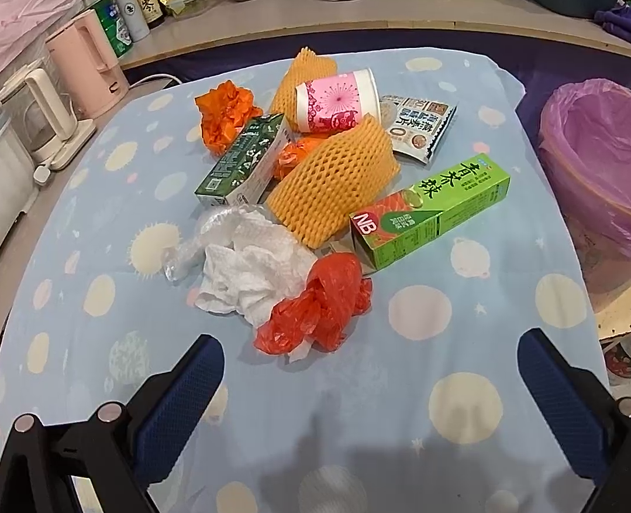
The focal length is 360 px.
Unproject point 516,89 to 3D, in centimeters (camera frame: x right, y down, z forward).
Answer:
(33.9, -28.6, 49.9)

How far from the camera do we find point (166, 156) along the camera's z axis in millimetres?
451

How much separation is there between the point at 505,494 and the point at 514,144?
1.126ft

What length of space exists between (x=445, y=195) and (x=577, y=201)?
144 millimetres

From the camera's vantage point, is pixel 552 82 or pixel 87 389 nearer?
pixel 87 389

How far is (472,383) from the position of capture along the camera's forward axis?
225 millimetres

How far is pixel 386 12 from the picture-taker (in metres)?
0.525

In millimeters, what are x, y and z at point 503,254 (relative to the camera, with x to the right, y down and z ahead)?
(158, 0, 274)

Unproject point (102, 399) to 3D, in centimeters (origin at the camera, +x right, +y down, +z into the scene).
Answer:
(-20.5, 13.6, 27.7)

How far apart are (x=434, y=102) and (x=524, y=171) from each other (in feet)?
0.422

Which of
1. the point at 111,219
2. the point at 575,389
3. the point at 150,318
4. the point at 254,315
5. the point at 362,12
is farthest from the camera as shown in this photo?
the point at 362,12

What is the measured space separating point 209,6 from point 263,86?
1.920 feet

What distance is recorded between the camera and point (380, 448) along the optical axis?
21.7cm

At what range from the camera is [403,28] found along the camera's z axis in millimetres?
505

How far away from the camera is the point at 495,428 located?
0.670 feet

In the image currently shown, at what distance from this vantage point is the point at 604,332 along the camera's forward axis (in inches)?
15.87

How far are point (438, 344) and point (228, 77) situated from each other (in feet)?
1.741

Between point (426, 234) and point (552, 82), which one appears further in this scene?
point (552, 82)

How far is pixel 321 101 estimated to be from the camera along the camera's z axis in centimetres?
34.3

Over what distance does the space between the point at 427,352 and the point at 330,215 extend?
0.132 metres

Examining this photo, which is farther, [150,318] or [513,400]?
[150,318]

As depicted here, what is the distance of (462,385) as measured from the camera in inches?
8.94

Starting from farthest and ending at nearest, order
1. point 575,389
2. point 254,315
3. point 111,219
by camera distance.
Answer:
1. point 111,219
2. point 254,315
3. point 575,389
